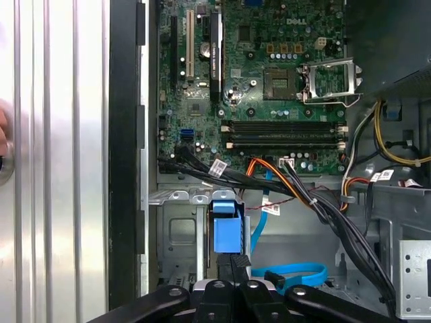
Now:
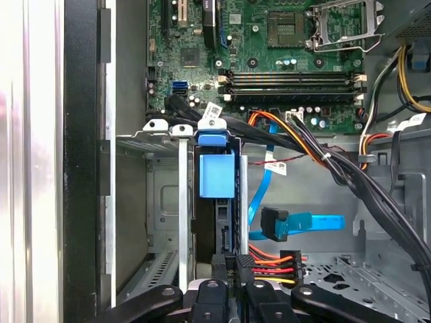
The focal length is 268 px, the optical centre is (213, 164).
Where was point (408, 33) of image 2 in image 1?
[382, 93]
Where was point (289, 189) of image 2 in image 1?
[281, 221]
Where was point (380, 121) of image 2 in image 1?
[359, 163]
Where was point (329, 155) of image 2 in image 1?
[316, 200]
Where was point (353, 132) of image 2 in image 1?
[336, 173]
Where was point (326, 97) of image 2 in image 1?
[313, 146]
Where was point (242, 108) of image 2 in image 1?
[241, 153]
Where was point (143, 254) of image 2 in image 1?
[155, 281]
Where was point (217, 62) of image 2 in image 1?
[220, 112]
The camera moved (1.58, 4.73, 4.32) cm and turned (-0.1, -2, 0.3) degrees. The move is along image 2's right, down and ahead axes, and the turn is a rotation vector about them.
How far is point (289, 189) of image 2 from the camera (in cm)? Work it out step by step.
In image 1: (281, 221)
Lens distortion: small
Corrected for the turn = (281, 221) rotated by (0.1, 2, -0.3) degrees = (291, 221)
Shift in y = 221 − 189 = 32 px
Pixels from centre = 221 − 164 = 57 px
Depth = (focal length × move down − pixels from centre × move ahead) / shift = (268 × 4.73 − 57 × 4.32) / 32 = (1267.64 − 246.24) / 32 = 1021.4 / 32 = 31.9 cm
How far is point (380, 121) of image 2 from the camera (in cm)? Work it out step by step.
In image 1: (359, 163)
Lens distortion: small
Corrected for the turn = (359, 163) rotated by (0.1, 2, -0.3) degrees = (371, 162)
Shift in y = 162 − 121 = 41 px
Pixels from centre = 162 − 164 = -2 px
Depth = (focal length × move down − pixels from centre × move ahead) / shift = (268 × 4.73 − (-2) × 4.32) / 41 = (1267.64 − (-8.64)) / 41 = 1276.28 / 41 = 31.1 cm
